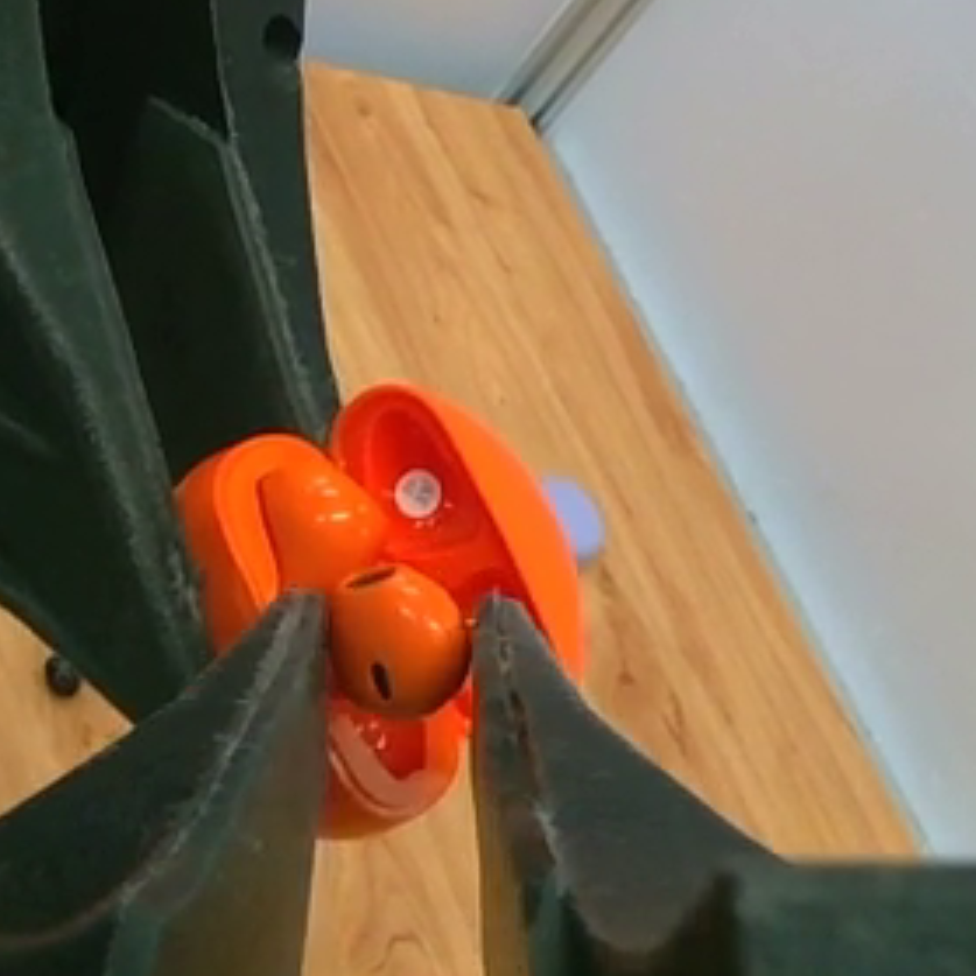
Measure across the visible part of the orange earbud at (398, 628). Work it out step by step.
Physical span ≈ 1.6 cm
Opposite edges: (398, 564), (398, 715)
Span in pixels = 715 - 564 = 151 px
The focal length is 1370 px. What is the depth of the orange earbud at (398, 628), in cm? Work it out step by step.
Distance = focal length · physical span / span in pixels = 1370 · 1.6 / 151 = 14.5 cm
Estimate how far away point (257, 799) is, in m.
0.11
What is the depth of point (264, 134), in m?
0.18
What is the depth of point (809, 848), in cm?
67.0
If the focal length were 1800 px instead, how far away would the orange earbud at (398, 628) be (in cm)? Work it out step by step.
Distance = focal length · physical span / span in pixels = 1800 · 1.6 / 151 = 19.1 cm
